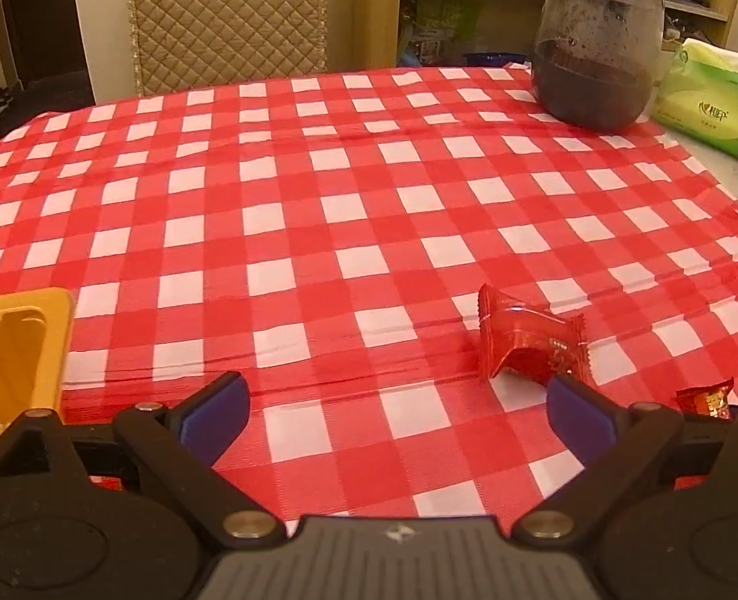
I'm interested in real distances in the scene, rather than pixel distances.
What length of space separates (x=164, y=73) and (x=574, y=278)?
978 millimetres

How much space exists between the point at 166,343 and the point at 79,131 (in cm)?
31.0

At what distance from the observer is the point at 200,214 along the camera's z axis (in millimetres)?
332

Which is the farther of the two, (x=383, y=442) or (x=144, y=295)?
(x=144, y=295)

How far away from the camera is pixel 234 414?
13.0cm

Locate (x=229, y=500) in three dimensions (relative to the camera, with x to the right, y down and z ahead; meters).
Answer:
(-0.021, 0.030, 0.069)

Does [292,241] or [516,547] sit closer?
[516,547]

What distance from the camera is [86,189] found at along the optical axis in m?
0.350

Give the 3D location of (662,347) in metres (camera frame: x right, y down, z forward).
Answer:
(0.168, 0.031, 0.256)

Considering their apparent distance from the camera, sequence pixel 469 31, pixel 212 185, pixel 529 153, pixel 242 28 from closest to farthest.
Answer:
pixel 212 185 → pixel 529 153 → pixel 242 28 → pixel 469 31

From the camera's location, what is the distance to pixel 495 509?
0.199 meters

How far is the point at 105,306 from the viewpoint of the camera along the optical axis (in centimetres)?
27.2

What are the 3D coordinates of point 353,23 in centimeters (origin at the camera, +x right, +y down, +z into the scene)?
(-4.7, -68.8, 113.7)

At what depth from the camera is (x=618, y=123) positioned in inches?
16.65

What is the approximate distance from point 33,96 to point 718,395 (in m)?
3.199

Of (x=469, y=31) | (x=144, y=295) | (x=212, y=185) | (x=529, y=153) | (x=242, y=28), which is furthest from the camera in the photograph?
(x=469, y=31)

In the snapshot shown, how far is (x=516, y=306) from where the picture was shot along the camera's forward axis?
9.25 inches

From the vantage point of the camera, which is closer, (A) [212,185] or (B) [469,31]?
(A) [212,185]

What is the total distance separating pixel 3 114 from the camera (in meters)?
2.128

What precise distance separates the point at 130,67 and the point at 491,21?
987mm

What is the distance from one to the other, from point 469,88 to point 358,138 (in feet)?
0.549

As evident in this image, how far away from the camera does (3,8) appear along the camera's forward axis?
1998 millimetres

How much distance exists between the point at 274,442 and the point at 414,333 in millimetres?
92
